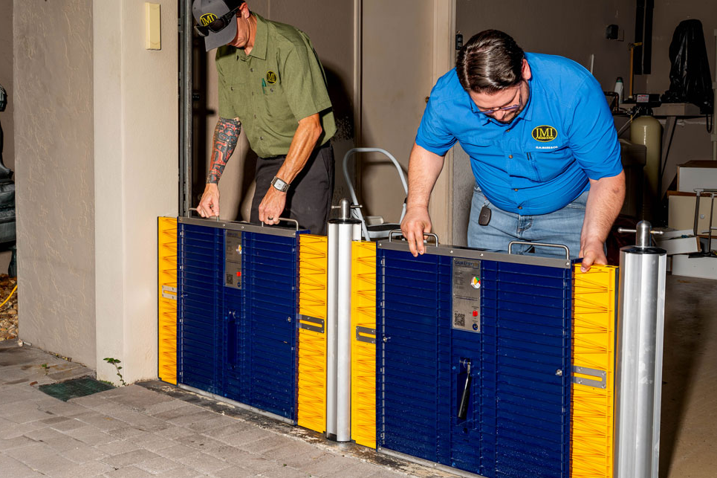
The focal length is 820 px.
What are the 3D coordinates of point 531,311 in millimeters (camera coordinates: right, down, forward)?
(492, 206, 2350)

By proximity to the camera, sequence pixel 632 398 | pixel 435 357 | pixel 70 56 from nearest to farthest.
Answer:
pixel 632 398
pixel 435 357
pixel 70 56

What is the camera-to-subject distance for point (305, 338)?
302 centimetres

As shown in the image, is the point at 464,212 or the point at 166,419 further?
the point at 464,212

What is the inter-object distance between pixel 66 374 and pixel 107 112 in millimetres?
1206

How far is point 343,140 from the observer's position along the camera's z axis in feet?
17.5

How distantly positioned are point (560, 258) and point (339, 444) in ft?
3.53

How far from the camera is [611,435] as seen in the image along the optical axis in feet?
7.37

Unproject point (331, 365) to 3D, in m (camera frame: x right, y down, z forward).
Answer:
(-0.10, 0.44, 2.93)

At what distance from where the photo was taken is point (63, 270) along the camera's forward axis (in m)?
4.01

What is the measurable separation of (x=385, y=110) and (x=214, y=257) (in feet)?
8.87

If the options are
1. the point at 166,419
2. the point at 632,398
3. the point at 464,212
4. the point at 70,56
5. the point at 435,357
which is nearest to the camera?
the point at 632,398

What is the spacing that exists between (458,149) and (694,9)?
13.4ft

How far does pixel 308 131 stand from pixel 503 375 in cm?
131

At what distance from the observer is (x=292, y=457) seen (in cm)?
280

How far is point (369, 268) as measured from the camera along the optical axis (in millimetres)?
2793

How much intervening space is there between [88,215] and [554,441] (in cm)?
242

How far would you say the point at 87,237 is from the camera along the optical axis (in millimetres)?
3824

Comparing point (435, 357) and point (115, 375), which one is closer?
point (435, 357)

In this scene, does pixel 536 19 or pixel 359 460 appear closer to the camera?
pixel 359 460

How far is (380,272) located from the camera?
9.00 ft

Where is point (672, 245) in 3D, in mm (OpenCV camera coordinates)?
(2480, 51, 6511)

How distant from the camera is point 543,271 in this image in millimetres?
2311
